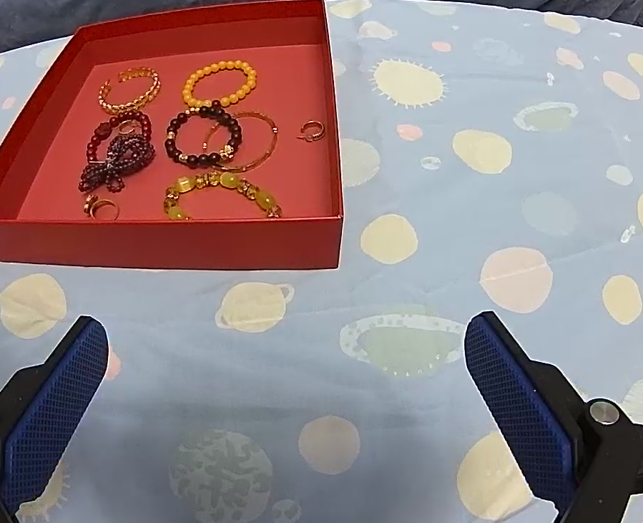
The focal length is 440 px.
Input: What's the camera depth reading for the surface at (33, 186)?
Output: About 289mm.
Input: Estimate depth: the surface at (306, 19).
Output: About 346mm.
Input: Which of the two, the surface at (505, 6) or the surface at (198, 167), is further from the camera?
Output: The surface at (505, 6).
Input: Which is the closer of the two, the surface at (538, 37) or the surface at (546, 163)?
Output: The surface at (546, 163).
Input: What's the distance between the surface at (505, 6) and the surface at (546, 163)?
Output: About 695mm.
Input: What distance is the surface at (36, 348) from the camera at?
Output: About 223mm.
